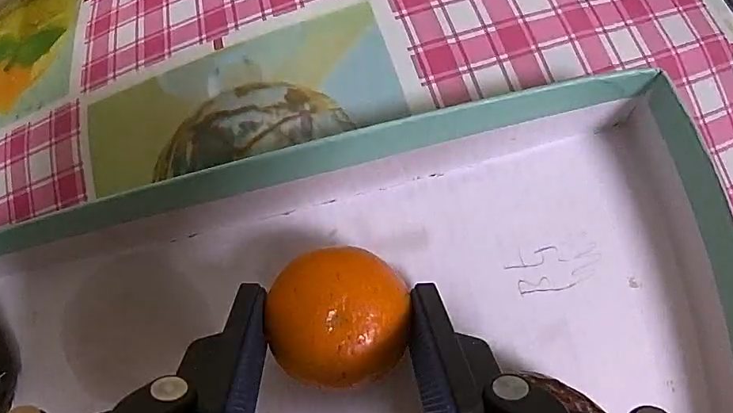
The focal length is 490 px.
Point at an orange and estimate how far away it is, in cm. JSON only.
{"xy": [336, 309], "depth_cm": 10.3}
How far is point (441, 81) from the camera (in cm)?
14.9
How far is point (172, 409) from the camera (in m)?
0.071
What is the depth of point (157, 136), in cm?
16.0
